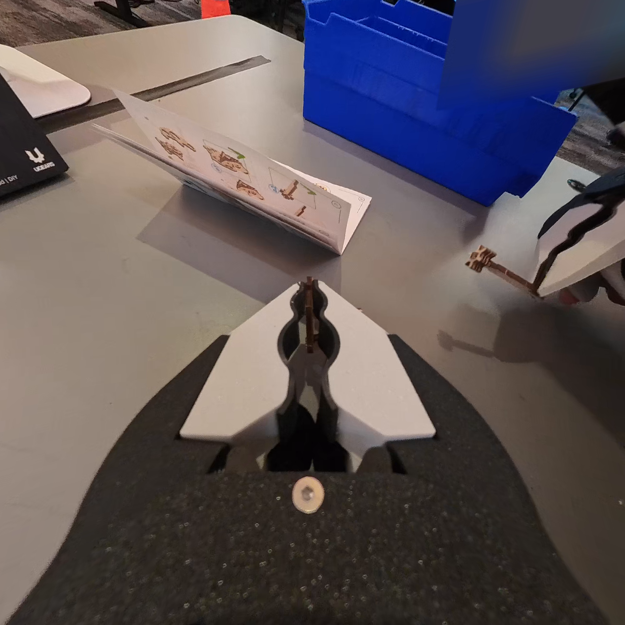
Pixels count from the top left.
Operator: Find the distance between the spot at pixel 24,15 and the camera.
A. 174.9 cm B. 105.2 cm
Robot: A
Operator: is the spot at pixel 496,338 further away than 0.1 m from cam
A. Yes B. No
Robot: A
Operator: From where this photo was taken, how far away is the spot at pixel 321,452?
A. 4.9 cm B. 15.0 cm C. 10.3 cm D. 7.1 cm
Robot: B
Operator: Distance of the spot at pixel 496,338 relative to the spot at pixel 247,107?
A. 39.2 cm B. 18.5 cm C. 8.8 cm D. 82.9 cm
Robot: A
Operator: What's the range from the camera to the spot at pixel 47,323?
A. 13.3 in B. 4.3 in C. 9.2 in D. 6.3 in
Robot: D
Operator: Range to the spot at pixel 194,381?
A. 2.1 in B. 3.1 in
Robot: B
